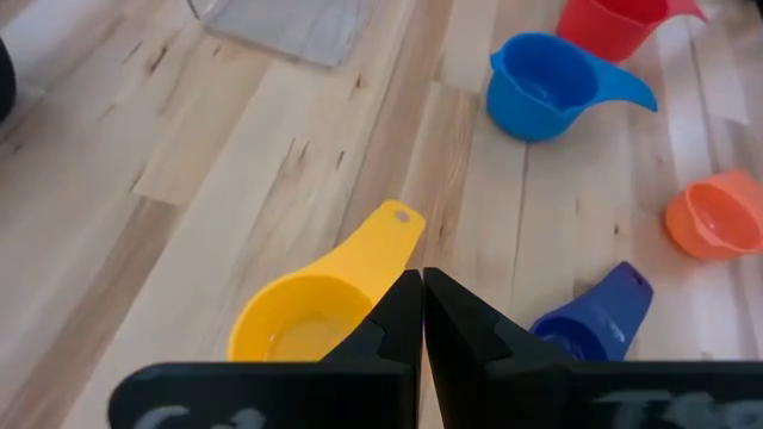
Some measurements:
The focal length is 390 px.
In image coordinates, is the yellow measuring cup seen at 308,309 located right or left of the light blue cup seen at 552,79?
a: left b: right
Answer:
a
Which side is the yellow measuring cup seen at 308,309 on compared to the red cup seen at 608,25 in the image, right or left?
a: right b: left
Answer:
b
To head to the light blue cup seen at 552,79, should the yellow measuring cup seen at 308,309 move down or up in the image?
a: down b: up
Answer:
b
